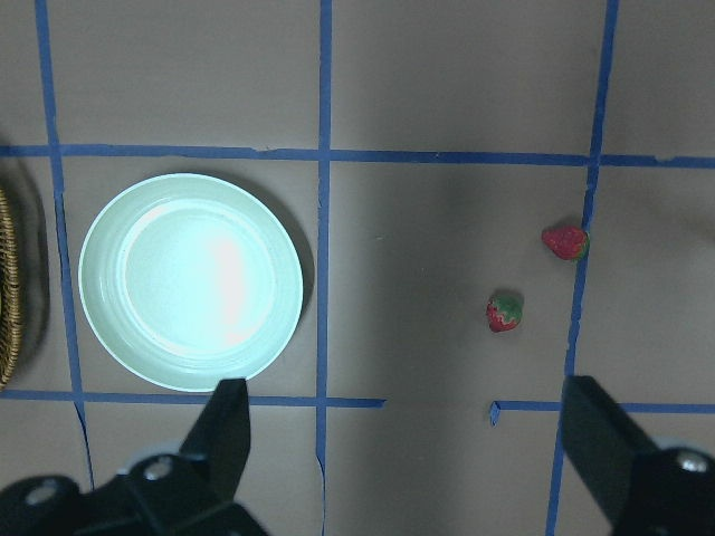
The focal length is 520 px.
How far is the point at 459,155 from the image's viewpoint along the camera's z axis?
46.1 cm

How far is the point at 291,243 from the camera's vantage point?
0.462m

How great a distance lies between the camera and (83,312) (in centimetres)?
49.2

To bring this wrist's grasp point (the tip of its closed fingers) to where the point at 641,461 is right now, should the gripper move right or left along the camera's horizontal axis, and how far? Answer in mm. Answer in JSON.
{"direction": "right", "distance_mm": 45}

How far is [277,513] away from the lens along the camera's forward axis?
1.766ft

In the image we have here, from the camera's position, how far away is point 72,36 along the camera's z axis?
1.444 ft

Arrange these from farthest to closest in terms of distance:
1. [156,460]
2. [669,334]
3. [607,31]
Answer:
[669,334]
[607,31]
[156,460]

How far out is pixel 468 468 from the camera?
527 mm

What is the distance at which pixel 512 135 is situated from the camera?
0.457m

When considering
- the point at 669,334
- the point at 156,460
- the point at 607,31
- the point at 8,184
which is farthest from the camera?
the point at 669,334

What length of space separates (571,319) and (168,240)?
14.99 inches

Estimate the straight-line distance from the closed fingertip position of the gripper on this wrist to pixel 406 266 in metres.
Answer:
0.326

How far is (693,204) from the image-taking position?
1.543 feet

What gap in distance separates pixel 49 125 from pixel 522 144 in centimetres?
41.4

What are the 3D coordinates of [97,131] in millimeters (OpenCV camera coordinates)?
(-235, -118, 457)

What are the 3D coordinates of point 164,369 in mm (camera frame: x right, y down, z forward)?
(-190, 97, 493)

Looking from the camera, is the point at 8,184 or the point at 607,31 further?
the point at 8,184

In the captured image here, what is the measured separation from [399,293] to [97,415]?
0.322 meters

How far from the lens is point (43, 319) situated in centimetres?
49.4

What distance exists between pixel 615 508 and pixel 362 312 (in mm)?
384

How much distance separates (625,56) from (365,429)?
412mm

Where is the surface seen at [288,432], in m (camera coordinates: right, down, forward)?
(-0.077, 0.166, 0.519)

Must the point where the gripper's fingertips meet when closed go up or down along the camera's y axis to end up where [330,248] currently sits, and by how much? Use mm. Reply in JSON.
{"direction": "up", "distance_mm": 55}

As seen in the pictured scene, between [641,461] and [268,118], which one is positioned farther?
[268,118]

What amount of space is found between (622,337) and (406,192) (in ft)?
0.820

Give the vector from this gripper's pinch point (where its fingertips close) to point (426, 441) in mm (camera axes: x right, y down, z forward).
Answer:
(48, 136, 361)

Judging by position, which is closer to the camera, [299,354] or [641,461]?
[641,461]
